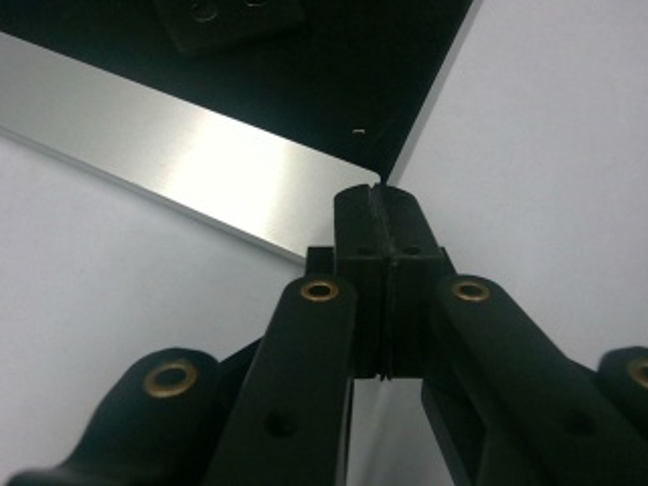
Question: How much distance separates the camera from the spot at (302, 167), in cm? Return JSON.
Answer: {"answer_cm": 11.3}

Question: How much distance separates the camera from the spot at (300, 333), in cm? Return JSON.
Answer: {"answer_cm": 6.5}

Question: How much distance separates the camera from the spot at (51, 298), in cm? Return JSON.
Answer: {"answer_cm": 11.1}

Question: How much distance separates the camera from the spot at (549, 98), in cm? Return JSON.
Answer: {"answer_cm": 12.8}

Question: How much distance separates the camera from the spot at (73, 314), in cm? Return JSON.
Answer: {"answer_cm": 10.9}

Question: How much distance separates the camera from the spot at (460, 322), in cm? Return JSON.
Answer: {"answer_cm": 6.6}

